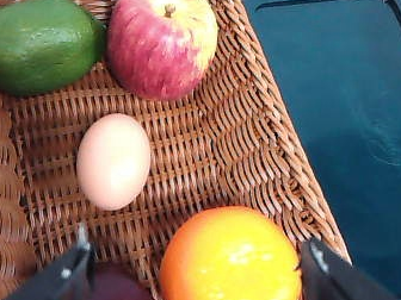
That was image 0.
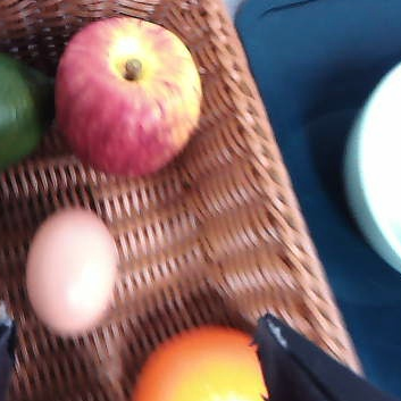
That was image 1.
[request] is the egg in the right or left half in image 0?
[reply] left
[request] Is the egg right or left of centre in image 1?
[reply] left
